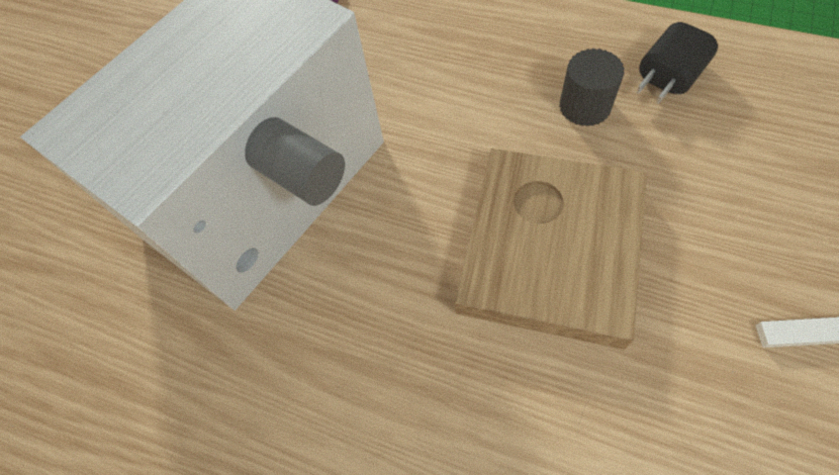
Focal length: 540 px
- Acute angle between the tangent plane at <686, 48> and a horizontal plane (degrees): 0
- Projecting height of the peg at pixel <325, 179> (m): 0.03
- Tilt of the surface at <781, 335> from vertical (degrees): 90
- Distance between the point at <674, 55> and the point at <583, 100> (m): 0.06
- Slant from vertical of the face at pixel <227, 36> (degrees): 90
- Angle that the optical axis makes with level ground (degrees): 63
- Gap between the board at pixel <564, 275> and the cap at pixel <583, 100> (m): 0.04
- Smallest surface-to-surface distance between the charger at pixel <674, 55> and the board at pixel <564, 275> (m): 0.05
